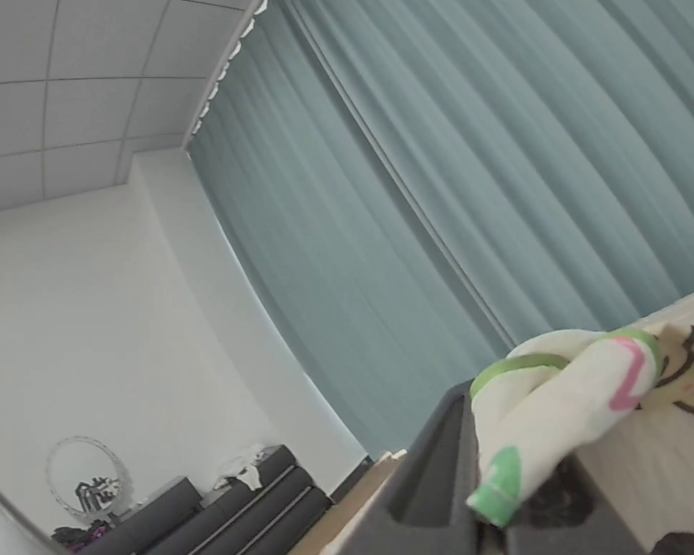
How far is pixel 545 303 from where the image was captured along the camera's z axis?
143.9cm

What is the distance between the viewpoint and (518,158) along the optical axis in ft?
4.226

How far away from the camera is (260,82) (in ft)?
7.282

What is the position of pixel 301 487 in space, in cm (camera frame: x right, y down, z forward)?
(-38.0, 142.3, 252.1)

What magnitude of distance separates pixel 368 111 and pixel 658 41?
133.4 centimetres

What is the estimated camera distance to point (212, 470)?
98.70 inches

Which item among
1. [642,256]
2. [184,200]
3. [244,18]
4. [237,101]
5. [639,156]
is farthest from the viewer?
[184,200]

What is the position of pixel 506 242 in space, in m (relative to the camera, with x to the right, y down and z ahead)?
(0.668, -0.133, 1.460)

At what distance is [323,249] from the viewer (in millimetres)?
2265

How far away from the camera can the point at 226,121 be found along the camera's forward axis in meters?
2.606

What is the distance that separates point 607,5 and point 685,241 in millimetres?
950

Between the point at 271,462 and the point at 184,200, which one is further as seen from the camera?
the point at 184,200

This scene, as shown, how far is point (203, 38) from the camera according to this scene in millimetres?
2123

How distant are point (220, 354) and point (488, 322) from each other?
1.911m

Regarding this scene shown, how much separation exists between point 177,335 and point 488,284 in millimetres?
2251

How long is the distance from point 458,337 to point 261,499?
1.697 m

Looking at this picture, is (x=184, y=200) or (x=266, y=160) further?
(x=184, y=200)

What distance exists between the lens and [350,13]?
1.590 meters

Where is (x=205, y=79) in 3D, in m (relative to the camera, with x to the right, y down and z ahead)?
(-1.119, -1.353, 2.511)

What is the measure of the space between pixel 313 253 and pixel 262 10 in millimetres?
1581

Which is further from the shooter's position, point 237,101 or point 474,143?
point 237,101

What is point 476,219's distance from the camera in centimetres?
151.6

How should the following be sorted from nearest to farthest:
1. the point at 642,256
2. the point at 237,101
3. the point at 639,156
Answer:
the point at 639,156 → the point at 642,256 → the point at 237,101
